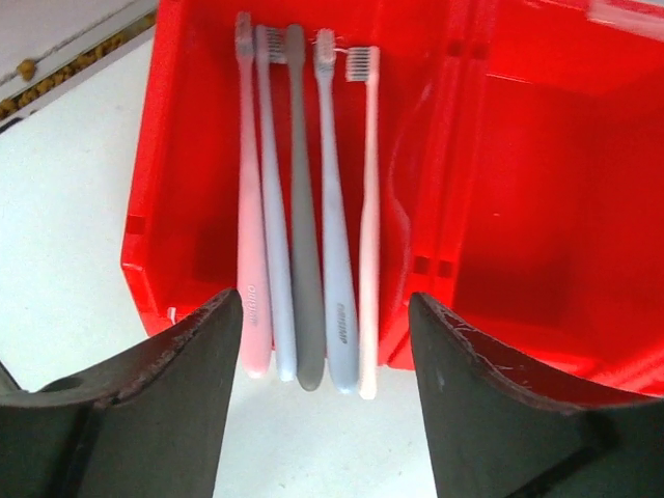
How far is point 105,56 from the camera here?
258mm

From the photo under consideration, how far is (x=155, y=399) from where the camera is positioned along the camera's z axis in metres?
0.08

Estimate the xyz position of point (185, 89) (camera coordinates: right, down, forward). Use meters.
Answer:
(-0.061, -0.066, 0.185)

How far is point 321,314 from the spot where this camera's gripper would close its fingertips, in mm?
58

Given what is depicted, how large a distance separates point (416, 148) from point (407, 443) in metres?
0.17

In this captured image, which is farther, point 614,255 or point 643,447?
point 614,255

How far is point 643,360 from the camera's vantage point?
208 mm

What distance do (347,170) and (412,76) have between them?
0.06 metres

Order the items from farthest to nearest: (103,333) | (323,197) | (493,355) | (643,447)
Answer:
(103,333) > (323,197) > (493,355) > (643,447)

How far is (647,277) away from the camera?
0.684 ft

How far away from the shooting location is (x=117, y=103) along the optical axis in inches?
9.37

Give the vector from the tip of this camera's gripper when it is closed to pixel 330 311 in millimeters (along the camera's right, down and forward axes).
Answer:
(2, 10, 57)

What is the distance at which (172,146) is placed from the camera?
7.08 inches

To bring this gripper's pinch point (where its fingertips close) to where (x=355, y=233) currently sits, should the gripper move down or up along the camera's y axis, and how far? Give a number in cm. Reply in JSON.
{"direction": "up", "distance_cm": 2.7}

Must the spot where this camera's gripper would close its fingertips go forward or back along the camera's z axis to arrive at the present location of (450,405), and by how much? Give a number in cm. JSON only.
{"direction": "back", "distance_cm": 5.5}

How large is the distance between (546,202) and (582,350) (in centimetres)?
8.6

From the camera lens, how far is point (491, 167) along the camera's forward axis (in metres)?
0.26

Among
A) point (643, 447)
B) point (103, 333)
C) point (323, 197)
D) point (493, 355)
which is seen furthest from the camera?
point (103, 333)

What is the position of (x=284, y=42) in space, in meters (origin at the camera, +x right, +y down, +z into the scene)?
(-0.025, -0.108, 0.231)

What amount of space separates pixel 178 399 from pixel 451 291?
12.3cm

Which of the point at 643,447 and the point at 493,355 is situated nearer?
the point at 643,447

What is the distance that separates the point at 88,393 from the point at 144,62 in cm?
21.9

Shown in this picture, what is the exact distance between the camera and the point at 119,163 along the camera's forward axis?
0.24m

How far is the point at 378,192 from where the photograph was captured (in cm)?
21.9

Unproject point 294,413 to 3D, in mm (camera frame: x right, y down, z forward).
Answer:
(-22, 95, 256)
